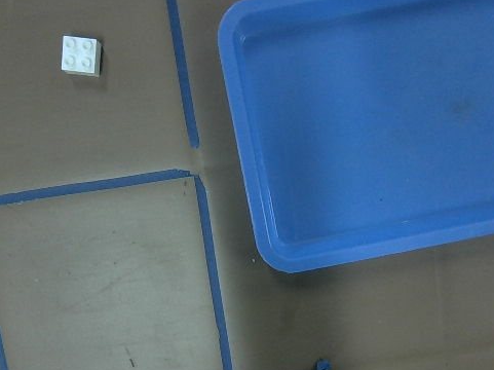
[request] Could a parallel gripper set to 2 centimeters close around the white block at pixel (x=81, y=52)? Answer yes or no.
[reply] No
